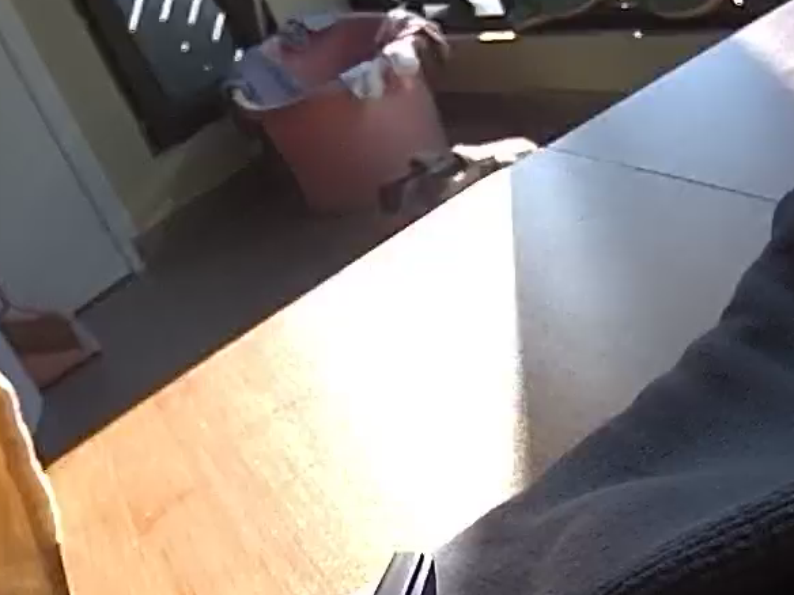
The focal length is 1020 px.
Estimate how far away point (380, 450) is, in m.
0.310
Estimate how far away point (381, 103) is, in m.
2.009
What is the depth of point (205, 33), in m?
2.490
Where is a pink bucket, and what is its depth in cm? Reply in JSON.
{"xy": [347, 144], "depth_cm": 204.1}
